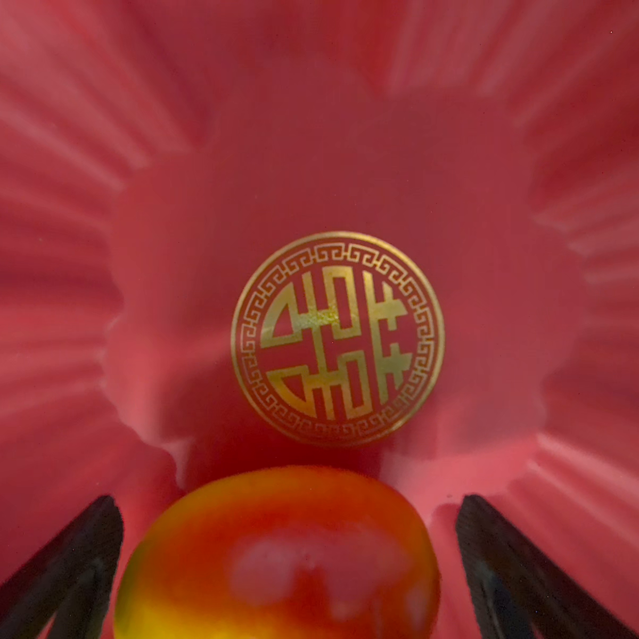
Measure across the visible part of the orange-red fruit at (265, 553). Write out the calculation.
Actual size ≈ 6.9 cm
Edges: (133, 553), (433, 553)
Size in the image = 433 - 133 = 300 px
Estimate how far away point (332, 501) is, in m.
0.08
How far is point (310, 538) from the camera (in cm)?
7.5
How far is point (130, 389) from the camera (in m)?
0.11
